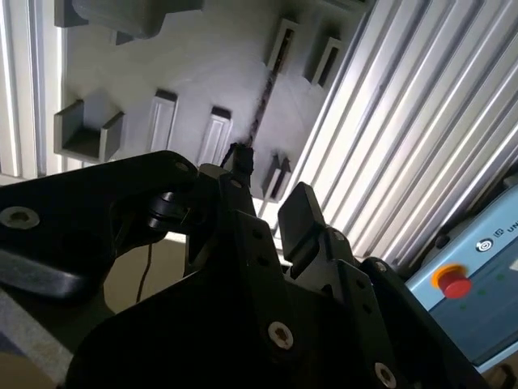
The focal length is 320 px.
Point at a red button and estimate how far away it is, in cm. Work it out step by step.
Pixel: (454, 284)
Edge pixels: (448, 272), (462, 297)
Size in pixels = √((462 − 448)² + (297 − 272)²) = 29 px
Physical size ≈ 2.9 cm
Distance = focal length × physical size ÷ size in pixels = 320 × 2.9 ÷ 29 = 32.0 cm
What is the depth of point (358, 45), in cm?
25.7
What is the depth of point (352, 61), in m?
0.26
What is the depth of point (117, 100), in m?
0.26
